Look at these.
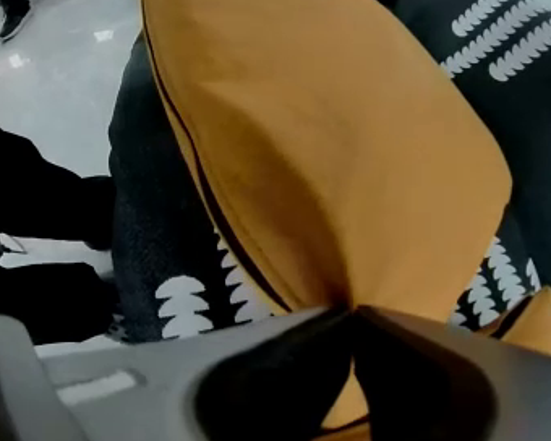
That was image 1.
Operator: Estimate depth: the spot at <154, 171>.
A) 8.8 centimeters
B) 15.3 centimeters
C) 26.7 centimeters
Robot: C
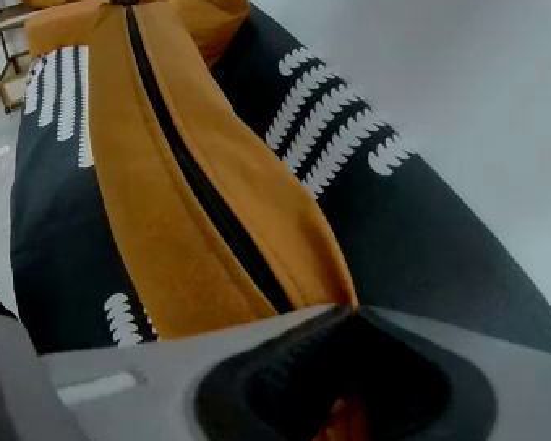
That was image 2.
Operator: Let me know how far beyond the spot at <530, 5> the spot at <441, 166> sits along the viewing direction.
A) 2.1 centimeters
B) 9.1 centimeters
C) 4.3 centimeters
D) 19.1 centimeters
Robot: D
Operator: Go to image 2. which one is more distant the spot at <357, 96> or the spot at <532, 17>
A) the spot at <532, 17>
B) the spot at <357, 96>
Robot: B
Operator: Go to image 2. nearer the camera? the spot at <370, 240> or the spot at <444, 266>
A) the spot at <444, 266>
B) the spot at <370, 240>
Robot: A
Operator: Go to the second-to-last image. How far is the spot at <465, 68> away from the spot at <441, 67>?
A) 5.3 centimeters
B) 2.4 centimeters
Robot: A
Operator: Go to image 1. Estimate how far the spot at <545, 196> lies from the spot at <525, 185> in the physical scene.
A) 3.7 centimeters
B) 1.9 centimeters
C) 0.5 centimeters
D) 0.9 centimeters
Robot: A
